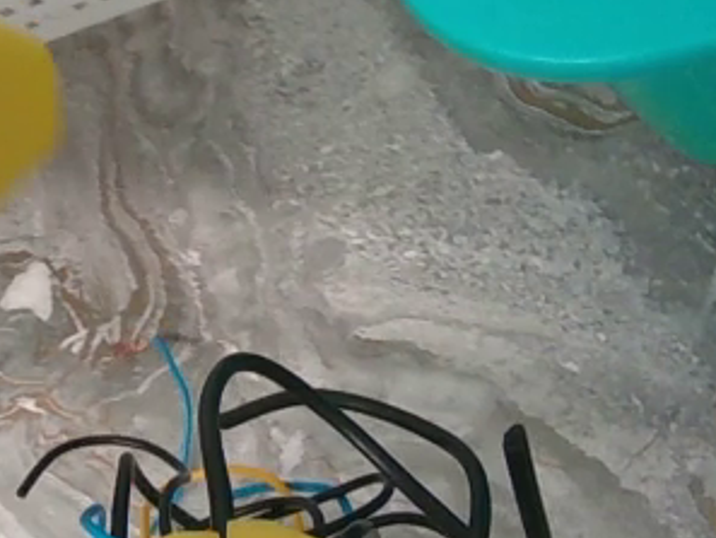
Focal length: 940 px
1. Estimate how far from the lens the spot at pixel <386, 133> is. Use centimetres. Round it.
26 centimetres
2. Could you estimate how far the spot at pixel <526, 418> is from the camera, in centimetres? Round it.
22 centimetres
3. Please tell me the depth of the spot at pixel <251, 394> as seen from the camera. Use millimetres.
242 millimetres
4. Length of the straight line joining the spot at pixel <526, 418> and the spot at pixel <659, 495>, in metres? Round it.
0.03 metres
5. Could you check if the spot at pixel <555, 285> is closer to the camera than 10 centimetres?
no
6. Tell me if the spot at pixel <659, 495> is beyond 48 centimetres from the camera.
no
